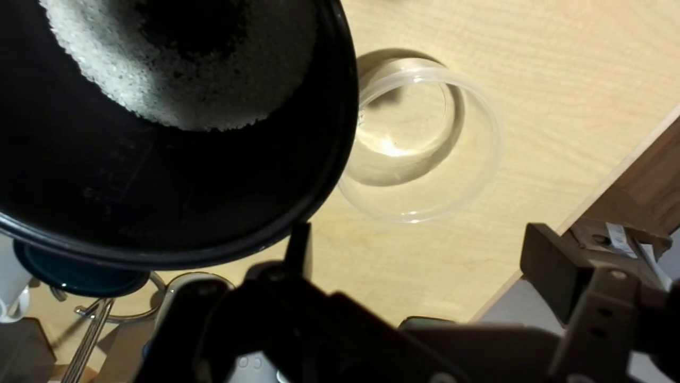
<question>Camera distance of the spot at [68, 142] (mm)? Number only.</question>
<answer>279</answer>
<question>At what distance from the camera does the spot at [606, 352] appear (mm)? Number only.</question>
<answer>78</answer>
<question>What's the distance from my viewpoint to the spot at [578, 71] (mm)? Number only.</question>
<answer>351</answer>
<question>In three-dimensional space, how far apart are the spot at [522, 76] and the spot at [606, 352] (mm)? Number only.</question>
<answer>323</answer>
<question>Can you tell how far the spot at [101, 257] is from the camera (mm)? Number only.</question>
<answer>246</answer>
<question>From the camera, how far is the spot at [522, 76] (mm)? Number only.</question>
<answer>350</answer>
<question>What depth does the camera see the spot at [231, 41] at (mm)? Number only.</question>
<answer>310</answer>
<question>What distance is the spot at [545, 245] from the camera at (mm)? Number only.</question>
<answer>143</answer>
